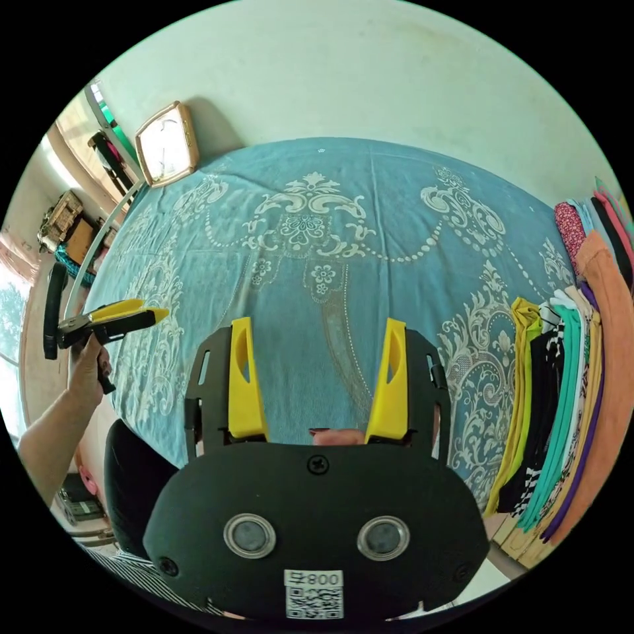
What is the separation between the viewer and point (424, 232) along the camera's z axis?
12.21 inches

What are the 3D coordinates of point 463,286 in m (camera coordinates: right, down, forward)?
(0.261, -0.063, 0.265)

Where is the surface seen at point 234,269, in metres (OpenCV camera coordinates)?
(-0.164, -0.104, 0.338)

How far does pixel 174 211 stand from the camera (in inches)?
18.11

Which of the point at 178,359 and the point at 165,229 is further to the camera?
the point at 165,229

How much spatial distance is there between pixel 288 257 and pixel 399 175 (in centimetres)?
38.3

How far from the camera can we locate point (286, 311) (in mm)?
295

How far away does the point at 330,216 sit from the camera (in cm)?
34.7

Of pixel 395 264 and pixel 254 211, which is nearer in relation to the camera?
pixel 395 264

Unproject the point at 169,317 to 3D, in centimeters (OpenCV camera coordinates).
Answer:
(-31.7, -0.8, 32.5)

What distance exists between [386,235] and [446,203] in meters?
0.222

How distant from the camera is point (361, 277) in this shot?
0.296 metres

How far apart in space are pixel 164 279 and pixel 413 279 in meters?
0.553

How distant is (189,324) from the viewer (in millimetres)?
315

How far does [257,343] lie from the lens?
285 millimetres

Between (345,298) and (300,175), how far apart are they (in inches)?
15.08

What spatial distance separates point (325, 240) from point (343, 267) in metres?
0.072

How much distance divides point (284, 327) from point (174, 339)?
24.0 cm

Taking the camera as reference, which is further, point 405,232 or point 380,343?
point 405,232

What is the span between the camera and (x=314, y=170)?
0.407 metres

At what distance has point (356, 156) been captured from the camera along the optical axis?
0.409 meters

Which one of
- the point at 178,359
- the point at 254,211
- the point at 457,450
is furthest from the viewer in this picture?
the point at 254,211

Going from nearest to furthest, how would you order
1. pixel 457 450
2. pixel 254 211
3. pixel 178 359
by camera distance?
pixel 457 450 → pixel 178 359 → pixel 254 211
